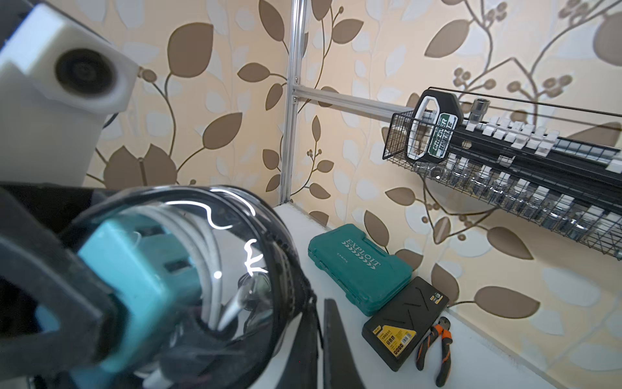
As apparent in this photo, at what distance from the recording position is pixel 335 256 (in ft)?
1.948

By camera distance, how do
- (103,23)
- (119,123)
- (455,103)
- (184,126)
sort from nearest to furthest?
(455,103), (103,23), (119,123), (184,126)

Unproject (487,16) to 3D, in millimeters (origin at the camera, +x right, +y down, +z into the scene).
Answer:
(334, -318, 424)

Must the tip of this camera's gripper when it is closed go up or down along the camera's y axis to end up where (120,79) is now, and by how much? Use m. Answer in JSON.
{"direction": "up", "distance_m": 0.107}

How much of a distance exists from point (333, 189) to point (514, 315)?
552 mm

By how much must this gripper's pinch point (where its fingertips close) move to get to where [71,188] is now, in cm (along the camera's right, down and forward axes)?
(-12.8, -5.2, 1.8)

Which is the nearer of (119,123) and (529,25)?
(529,25)

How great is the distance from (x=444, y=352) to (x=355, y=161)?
488 mm

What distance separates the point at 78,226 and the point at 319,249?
553mm

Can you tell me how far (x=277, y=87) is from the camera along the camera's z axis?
77.2cm

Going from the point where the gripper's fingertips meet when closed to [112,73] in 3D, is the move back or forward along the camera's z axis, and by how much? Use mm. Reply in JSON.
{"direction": "forward", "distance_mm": 21}

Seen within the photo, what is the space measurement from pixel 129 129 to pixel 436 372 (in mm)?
830

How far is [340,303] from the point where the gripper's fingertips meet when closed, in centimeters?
48.7

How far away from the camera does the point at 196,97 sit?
0.601m

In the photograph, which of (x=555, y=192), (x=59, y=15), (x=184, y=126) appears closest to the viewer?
(x=59, y=15)

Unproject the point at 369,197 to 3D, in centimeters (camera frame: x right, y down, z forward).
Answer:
(17.0, 2.1, 68.4)

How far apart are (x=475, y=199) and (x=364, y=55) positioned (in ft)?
1.476

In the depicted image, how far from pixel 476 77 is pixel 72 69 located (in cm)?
59.2

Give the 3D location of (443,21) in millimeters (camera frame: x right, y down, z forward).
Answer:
(277, -342, 472)

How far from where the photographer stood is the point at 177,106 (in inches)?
22.70

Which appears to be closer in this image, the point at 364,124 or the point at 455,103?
the point at 455,103

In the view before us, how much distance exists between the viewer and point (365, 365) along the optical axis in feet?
1.375

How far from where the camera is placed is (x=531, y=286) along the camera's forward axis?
1.493ft

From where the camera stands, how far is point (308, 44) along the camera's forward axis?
2.438ft

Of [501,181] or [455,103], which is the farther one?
[455,103]

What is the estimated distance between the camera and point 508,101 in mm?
425

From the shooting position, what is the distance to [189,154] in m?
0.636
